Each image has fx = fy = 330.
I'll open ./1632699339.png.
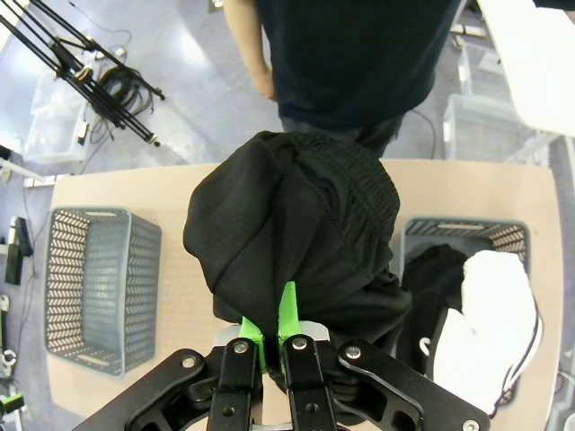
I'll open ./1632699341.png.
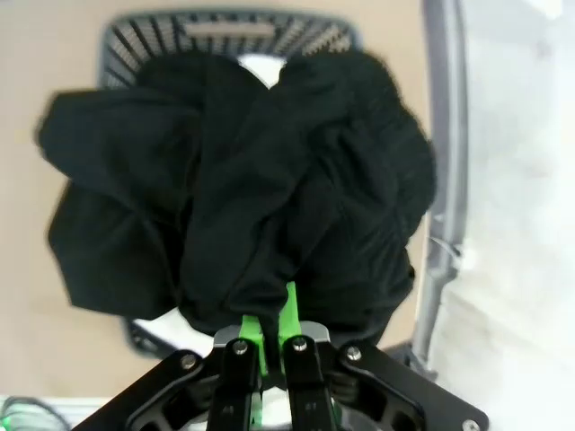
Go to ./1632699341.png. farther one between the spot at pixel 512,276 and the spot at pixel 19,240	spot at pixel 512,276
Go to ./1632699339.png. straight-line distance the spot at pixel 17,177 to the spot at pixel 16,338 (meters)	1.14
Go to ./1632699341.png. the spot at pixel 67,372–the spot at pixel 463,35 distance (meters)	1.96
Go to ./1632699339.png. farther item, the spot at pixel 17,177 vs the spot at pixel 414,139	spot at pixel 17,177
